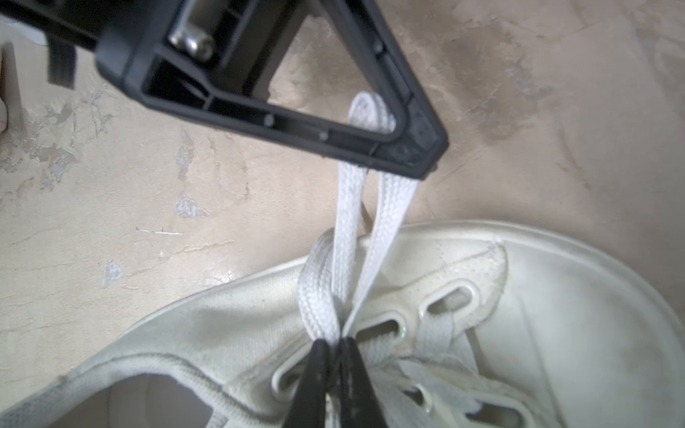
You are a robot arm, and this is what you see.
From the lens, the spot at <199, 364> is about 9.0 centimetres away.
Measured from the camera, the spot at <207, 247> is 17.5 centimetres away.
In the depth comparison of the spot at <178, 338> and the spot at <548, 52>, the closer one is the spot at <178, 338>.
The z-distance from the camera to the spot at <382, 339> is 10.4 centimetres.
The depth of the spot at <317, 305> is 9.3 centimetres.
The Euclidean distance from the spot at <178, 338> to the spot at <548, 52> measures 23.8 centimetres.
